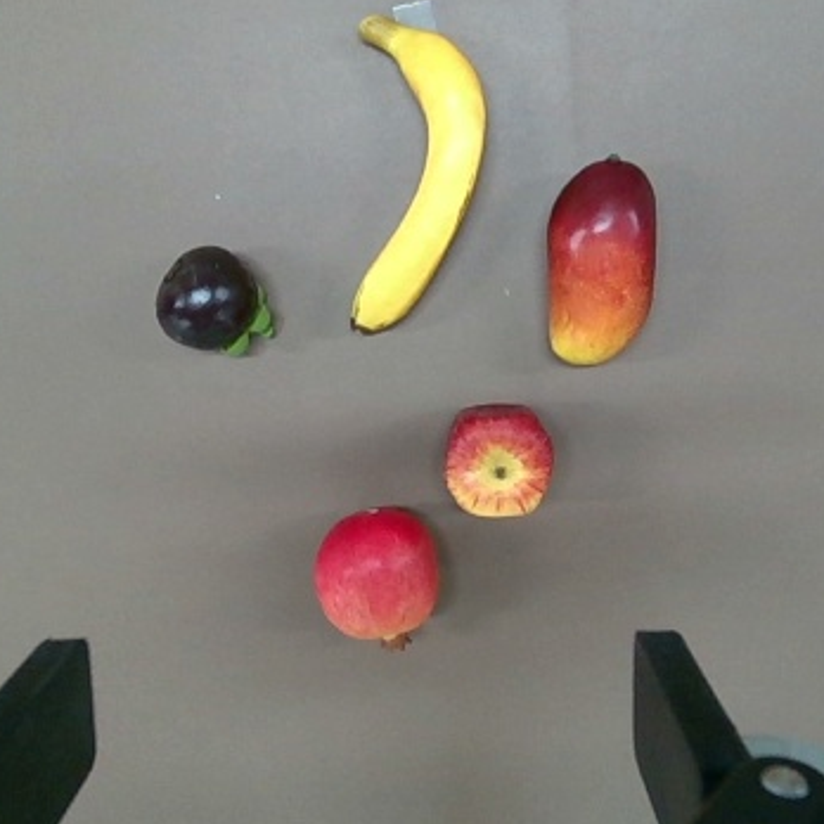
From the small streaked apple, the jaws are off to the left as seen in the photo.
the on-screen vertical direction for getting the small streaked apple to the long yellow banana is up
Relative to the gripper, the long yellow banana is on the right.
